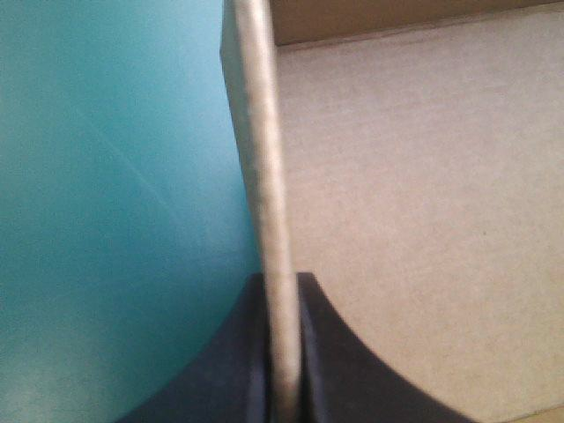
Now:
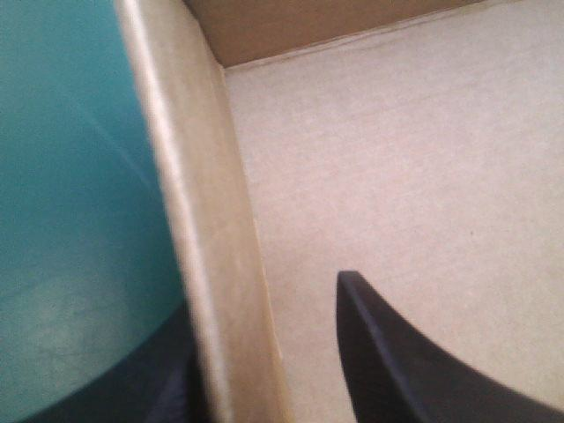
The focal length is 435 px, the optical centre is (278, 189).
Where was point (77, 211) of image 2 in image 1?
[137, 251]
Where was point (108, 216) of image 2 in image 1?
[158, 254]
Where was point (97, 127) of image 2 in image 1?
[156, 194]
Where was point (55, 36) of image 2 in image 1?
[133, 136]
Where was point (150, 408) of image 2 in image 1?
on the gripper
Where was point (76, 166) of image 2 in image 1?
[139, 219]
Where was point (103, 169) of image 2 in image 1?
[157, 222]
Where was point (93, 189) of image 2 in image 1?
[149, 235]
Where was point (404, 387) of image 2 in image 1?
on the gripper
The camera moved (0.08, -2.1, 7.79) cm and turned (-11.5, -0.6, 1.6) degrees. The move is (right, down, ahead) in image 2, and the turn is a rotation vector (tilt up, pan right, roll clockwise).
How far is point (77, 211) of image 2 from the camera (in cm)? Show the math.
Same point in image 1: (137, 251)
Lens distortion: small
Without the rotation = (137, 251) rotated by (11.5, 0.6, -1.6) degrees = (144, 167)
Parallax in x = 144 - 77 = 67 px
Pixels from centre = 144 - 278 = -134 px
Depth = (focal length × move right - pixels from centre × move ahead) / parallax = (435 × 0.08 - (-134) × 7.79) / 67 = (34.8 - (-1043.86)) / 67 = 1078.66 / 67 = 16.1 cm
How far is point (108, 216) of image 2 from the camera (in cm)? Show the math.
Same point in image 1: (158, 254)
Lens distortion: small
Without the rotation = (158, 254) rotated by (11.5, 0.6, -1.6) degrees = (165, 169)
Parallax in x = 165 - 108 = 57 px
Pixels from centre = 165 - 278 = -113 px
Depth = (focal length × move right - pixels from centre × move ahead) / parallax = (435 × 0.08 - (-113) × 7.79) / 57 = (34.8 - (-880.27)) / 57 = 915.07 / 57 = 16.1 cm
